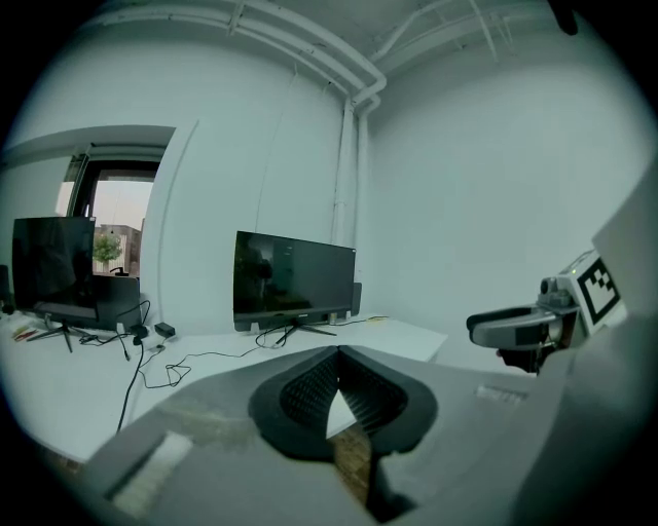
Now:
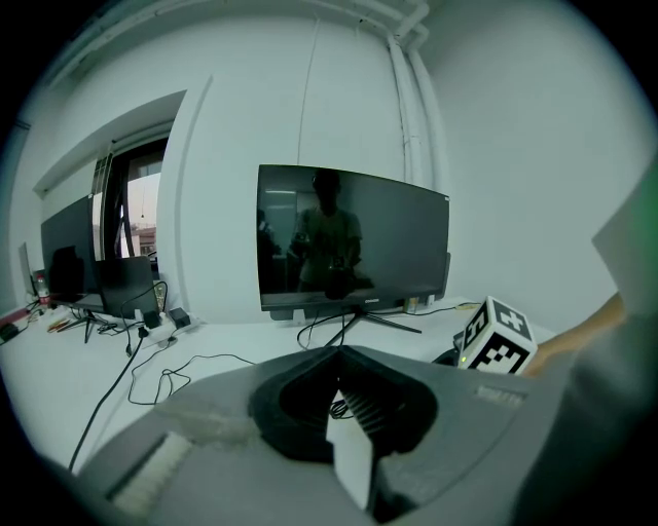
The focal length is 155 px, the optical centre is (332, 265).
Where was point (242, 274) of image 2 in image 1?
[212, 297]
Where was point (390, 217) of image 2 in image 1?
[315, 265]
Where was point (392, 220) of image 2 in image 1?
[316, 266]
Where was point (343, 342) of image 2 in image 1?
[287, 342]
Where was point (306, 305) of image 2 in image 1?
[263, 318]
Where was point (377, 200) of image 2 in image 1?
[308, 255]
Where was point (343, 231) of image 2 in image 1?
[287, 274]
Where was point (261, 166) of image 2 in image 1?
[240, 231]
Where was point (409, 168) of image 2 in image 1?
[335, 224]
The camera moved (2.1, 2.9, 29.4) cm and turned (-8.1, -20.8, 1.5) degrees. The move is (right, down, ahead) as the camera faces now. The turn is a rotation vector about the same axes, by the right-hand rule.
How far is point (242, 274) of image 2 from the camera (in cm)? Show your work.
Same point in image 1: (212, 297)
Lens distortion: too large to triangulate
Depth: about 52.6 cm
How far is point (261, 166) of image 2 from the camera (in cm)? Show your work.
Same point in image 1: (240, 231)
Lens distortion: too large to triangulate
Depth: about 31.3 cm
